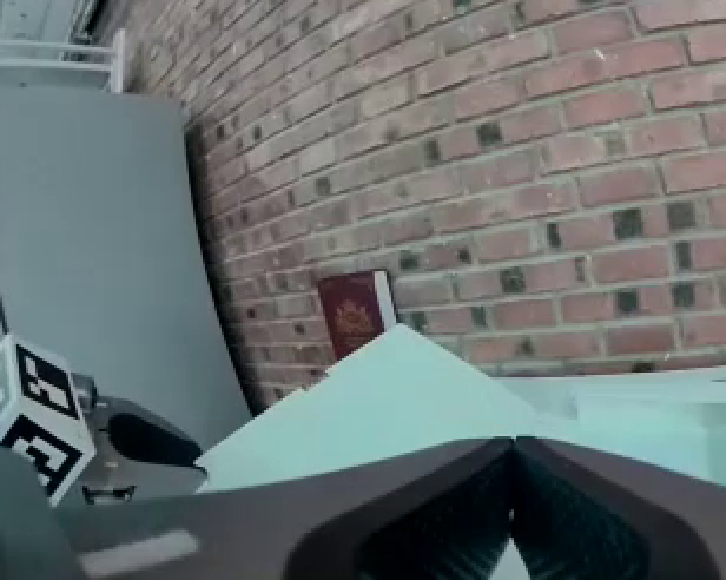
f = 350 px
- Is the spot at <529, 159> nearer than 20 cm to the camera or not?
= nope
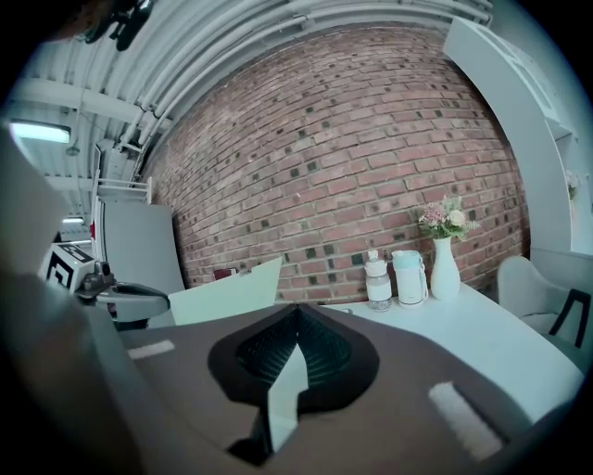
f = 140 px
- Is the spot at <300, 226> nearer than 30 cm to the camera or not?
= nope
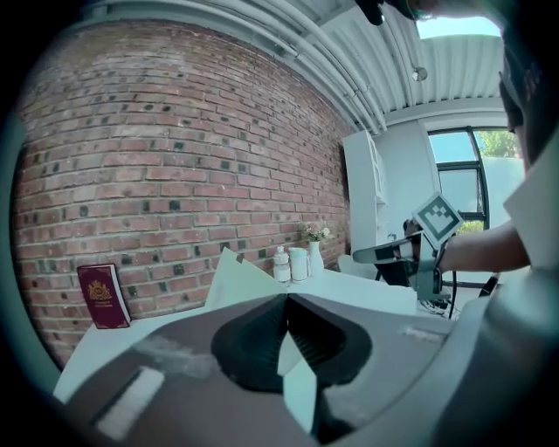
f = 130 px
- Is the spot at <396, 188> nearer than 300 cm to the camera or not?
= yep
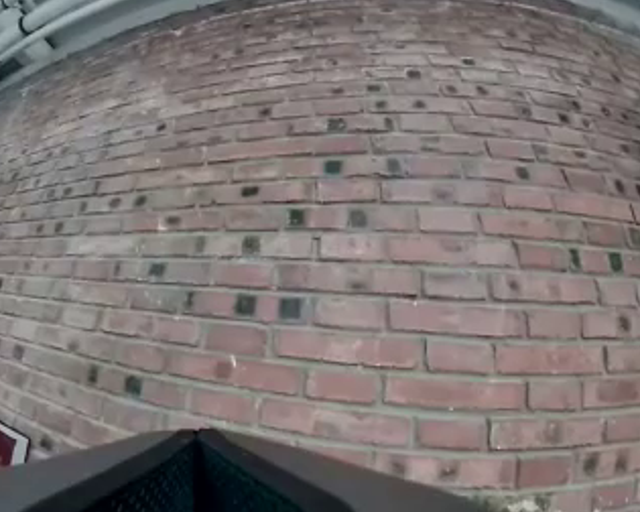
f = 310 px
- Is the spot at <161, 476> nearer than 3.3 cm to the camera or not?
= nope
